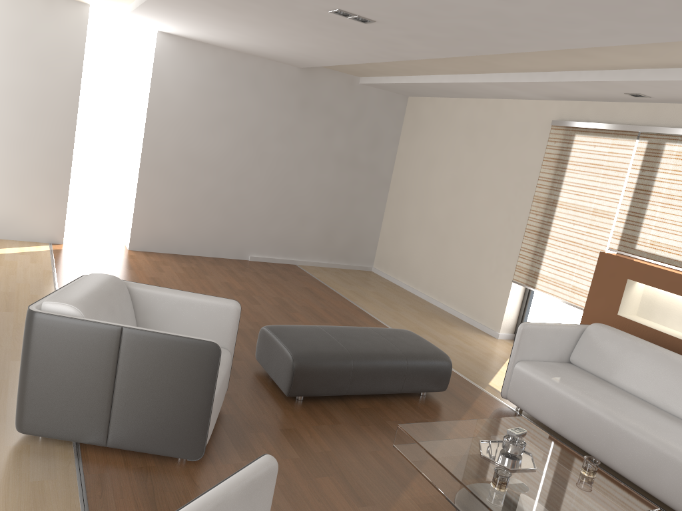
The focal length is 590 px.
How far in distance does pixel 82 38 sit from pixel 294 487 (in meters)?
5.39

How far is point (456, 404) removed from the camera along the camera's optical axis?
4286 mm

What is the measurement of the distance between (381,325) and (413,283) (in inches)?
73.7

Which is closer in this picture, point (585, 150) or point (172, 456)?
point (172, 456)

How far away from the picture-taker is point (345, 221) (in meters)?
8.20

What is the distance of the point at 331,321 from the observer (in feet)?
18.7

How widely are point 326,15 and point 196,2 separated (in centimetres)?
115

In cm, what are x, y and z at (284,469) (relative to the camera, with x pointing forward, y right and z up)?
(301, -29, -109)

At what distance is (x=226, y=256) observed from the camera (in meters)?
7.54

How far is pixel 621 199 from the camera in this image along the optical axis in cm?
543

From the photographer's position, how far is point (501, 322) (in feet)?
20.6

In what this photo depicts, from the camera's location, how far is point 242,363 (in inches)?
168

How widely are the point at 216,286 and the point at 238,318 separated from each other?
2.78 m

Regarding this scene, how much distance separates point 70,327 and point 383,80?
5.48 metres

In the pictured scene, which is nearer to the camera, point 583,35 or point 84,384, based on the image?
point 84,384

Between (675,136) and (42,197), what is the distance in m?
6.17

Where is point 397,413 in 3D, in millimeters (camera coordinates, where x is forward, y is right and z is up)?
(3942, 376, -1056)

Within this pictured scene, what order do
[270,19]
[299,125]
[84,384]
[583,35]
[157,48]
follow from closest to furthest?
[84,384]
[583,35]
[270,19]
[157,48]
[299,125]

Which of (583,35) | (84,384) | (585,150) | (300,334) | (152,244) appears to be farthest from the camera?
(152,244)

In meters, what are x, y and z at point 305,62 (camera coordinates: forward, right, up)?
(6.73, -0.41, 2.20)

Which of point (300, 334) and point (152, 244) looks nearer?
point (300, 334)

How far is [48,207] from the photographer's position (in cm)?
647

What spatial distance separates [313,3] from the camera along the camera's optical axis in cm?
382
